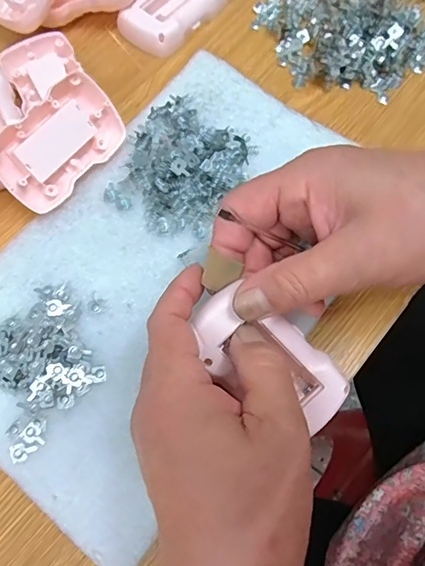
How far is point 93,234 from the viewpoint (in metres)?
0.30

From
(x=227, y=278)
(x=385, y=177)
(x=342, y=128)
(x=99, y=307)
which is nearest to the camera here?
(x=385, y=177)

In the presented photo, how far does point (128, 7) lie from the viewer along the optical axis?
0.37 meters

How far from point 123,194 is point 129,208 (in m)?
0.01

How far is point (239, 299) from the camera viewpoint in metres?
0.22

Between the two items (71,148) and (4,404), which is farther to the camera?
(71,148)

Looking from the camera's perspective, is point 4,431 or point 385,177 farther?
point 4,431

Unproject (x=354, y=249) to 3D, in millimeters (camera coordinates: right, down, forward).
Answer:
(59, -14, 198)

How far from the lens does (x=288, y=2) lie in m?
0.38

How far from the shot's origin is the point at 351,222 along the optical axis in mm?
200

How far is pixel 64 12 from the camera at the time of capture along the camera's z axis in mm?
364

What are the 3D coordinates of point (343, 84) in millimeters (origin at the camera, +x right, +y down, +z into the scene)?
(99, -150, 364)

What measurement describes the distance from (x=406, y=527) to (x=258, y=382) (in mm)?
186

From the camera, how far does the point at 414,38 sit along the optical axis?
370mm

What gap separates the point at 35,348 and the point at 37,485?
7.7 centimetres

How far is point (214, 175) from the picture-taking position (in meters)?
0.30

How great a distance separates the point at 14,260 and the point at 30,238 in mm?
18

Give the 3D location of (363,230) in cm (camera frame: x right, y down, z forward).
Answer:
(6.3, -2.2, 19.7)

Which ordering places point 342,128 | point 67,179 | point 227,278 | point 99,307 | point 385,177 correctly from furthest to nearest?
point 342,128
point 67,179
point 99,307
point 227,278
point 385,177

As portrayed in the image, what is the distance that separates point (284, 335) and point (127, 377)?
9.8 cm

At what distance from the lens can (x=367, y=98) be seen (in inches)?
14.23

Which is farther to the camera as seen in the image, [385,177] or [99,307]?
[99,307]

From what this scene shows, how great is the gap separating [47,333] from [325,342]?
0.555 ft
